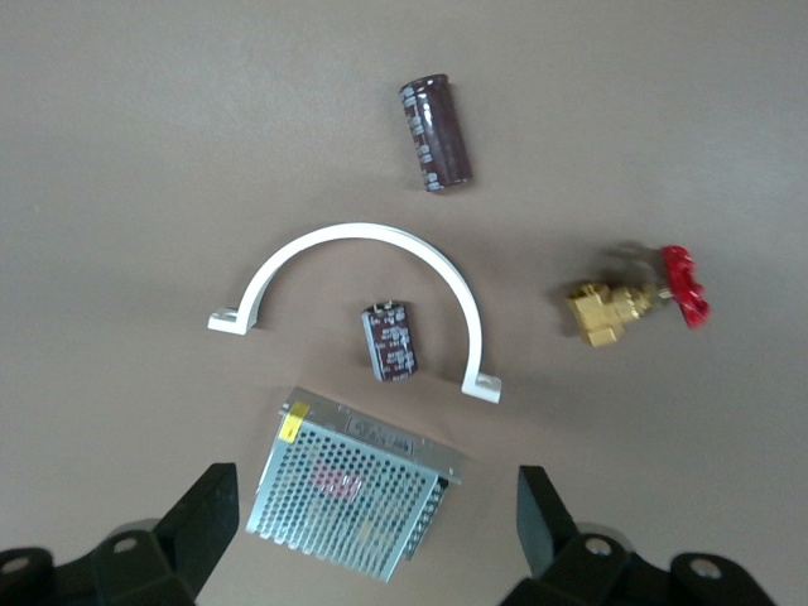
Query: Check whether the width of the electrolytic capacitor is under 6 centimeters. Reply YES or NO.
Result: YES
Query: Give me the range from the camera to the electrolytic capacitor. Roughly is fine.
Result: ~28 centimeters
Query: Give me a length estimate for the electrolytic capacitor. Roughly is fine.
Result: ~6 centimeters
